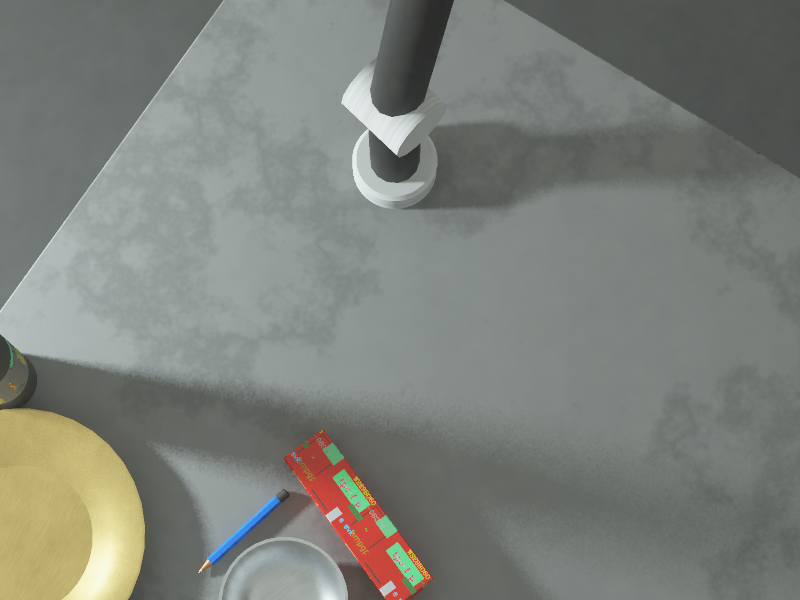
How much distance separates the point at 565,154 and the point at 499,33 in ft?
0.476

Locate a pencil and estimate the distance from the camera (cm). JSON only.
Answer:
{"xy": [245, 529], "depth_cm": 160.4}

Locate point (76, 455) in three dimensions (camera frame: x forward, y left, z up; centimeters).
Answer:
(161.6, 31.1, -14.9)

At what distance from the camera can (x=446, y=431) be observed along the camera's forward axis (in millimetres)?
1635

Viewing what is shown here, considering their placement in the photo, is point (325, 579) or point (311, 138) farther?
point (311, 138)

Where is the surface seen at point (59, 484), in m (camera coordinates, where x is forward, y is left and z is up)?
(1.619, 0.327, -0.177)

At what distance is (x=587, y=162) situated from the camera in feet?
5.563

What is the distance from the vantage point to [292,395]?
64.66 inches

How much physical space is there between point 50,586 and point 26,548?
4.3cm

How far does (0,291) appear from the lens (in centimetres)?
231.2

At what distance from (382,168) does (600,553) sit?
0.424 meters

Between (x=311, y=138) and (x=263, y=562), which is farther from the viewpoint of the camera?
(x=311, y=138)

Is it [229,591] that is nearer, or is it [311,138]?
[229,591]

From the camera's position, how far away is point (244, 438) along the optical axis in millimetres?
1633

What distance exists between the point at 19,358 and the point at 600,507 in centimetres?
56.9

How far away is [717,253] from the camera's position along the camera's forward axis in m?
1.675

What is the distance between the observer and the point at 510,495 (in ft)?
5.317

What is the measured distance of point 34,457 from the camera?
162.2cm
